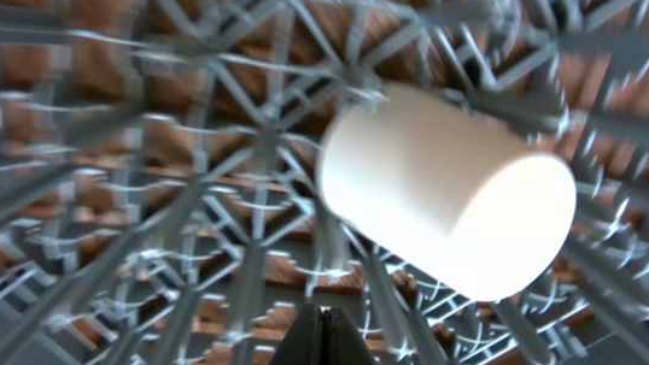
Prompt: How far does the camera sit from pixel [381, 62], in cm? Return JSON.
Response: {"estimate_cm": 21.2}

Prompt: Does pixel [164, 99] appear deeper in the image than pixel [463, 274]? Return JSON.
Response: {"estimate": true}

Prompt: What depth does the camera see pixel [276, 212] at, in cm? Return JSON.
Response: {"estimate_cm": 23.8}

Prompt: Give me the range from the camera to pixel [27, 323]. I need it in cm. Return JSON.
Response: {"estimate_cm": 21.1}

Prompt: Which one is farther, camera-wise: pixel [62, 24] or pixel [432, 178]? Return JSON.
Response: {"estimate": "pixel [62, 24]"}

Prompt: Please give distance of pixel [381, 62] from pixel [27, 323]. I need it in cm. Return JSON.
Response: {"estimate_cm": 24.0}

